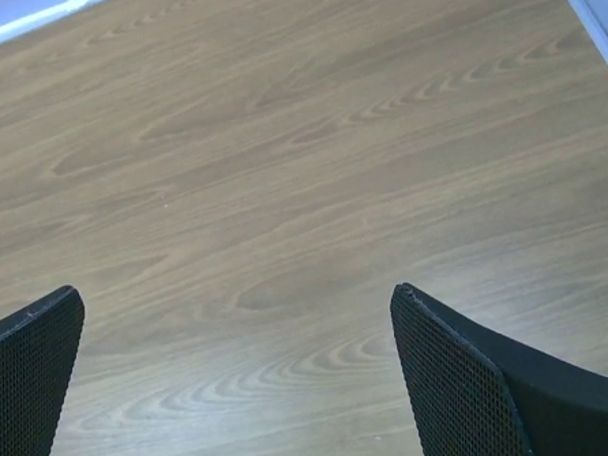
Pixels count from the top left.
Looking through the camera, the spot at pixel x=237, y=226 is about 20in away.
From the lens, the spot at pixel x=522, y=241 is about 17in away.
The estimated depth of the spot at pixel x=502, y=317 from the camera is 17in.
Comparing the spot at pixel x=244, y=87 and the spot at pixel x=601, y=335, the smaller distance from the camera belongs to the spot at pixel x=601, y=335.
